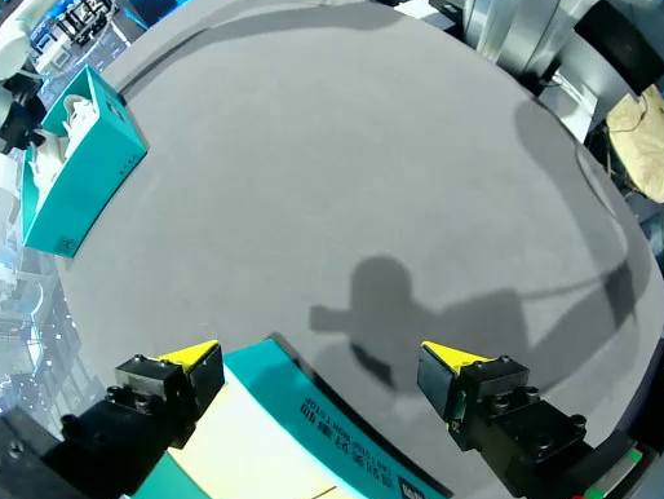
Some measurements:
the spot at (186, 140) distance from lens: 40.1 cm.
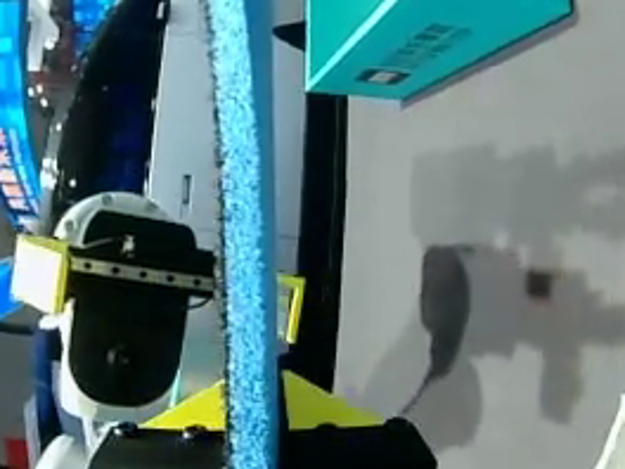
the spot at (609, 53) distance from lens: 30.3 cm.
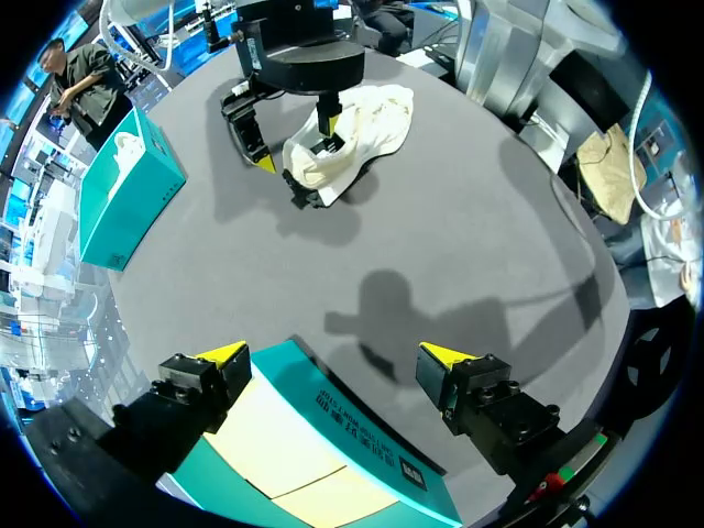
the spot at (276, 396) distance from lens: 17.8 cm.
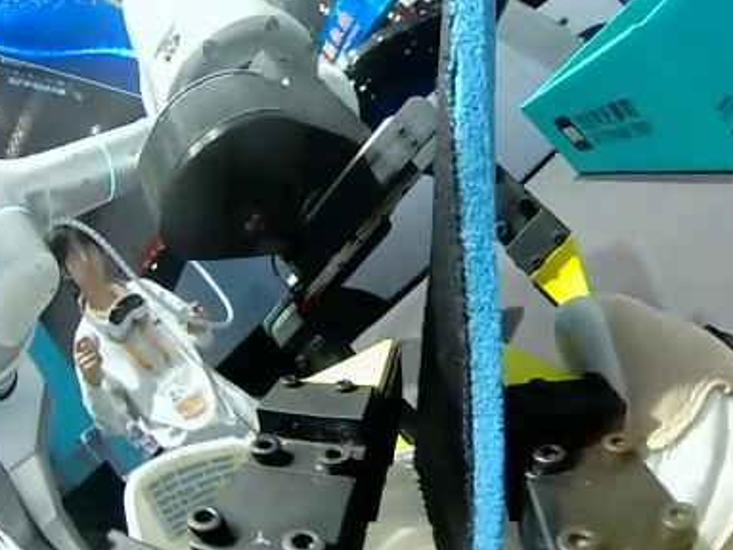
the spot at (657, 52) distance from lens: 19.5 cm.
